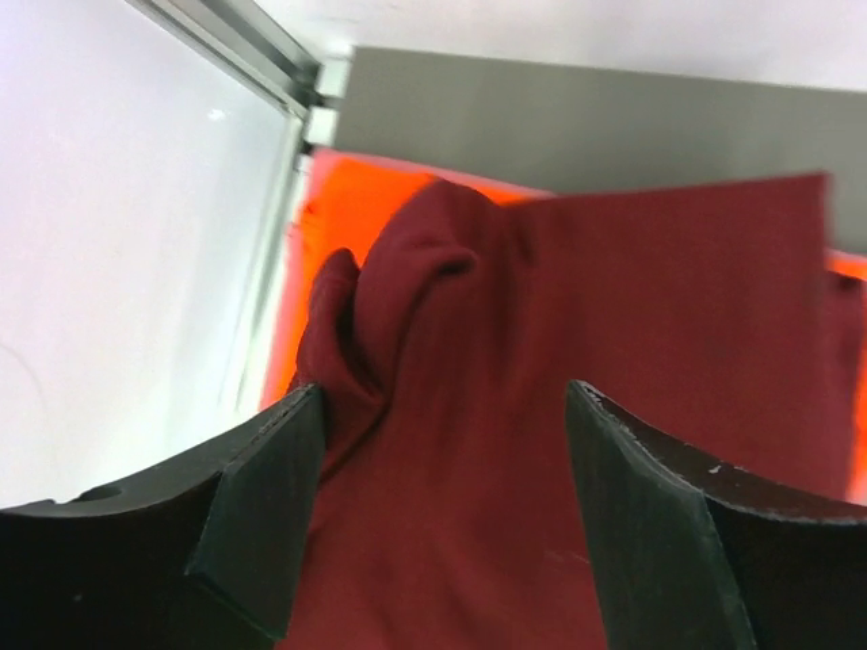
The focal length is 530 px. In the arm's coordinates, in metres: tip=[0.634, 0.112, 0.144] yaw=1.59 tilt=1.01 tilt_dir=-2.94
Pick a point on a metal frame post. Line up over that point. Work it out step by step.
Metal frame post: at (229, 34)
Going straight down, the gripper lands at: (481, 392)
Error right in the picture ~ -0.135 m
Error up in the picture ~ 0.186 m
Picture right, in the arm's axes = (cos(yaw), sin(yaw)) = (cos(1.59), sin(1.59)) = (-0.019, 1.000)
Picture up, in the arm's axes = (-sin(yaw), cos(yaw)) = (-1.000, -0.019)
Move = error right * picture right + error up * picture up = -0.135 * (-0.019, 1.000) + 0.186 * (-1.000, -0.019) = (-0.183, -0.139) m
Target = tip + move = (0.634, 0.112) + (-0.183, -0.139) = (0.451, -0.027) m
Distance to move = sqrt((-0.183)**2 + (-0.139)**2) = 0.230 m
Lined up to begin with (within 0.02 m)? 0.230 >= 0.02, so no
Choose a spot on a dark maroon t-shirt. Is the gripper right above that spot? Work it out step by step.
Dark maroon t-shirt: at (611, 339)
Going straight down, the gripper lands at: (481, 392)
Error right in the picture ~ 0.046 m
Error up in the picture ~ 0.019 m
Picture right, in the arm's axes = (cos(yaw), sin(yaw)) = (cos(1.59), sin(1.59)) = (-0.019, 1.000)
Picture up, in the arm's axes = (-sin(yaw), cos(yaw)) = (-1.000, -0.019)
Move = error right * picture right + error up * picture up = 0.046 * (-0.019, 1.000) + 0.019 * (-1.000, -0.019) = (-0.020, 0.046) m
Target = tip + move = (0.634, 0.112) + (-0.020, 0.046) = (0.614, 0.158) m
Distance to move = sqrt((-0.020)**2 + 0.046**2) = 0.050 m
Lined up (within 0.02 m)? 0.050 >= 0.02, so no
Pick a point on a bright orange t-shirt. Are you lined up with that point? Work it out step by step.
Bright orange t-shirt: at (366, 203)
Going straight down, the gripper lands at: (481, 392)
Error right in the picture ~ -0.059 m
Error up in the picture ~ 0.086 m
Picture right, in the arm's axes = (cos(yaw), sin(yaw)) = (cos(1.59), sin(1.59)) = (-0.019, 1.000)
Picture up, in the arm's axes = (-sin(yaw), cos(yaw)) = (-1.000, -0.019)
Move = error right * picture right + error up * picture up = -0.059 * (-0.019, 1.000) + 0.086 * (-1.000, -0.019) = (-0.085, -0.061) m
Target = tip + move = (0.634, 0.112) + (-0.085, -0.061) = (0.549, 0.051) m
Distance to move = sqrt((-0.085)**2 + (-0.061)**2) = 0.105 m
Lined up (within 0.02 m)? 0.105 >= 0.02, so no
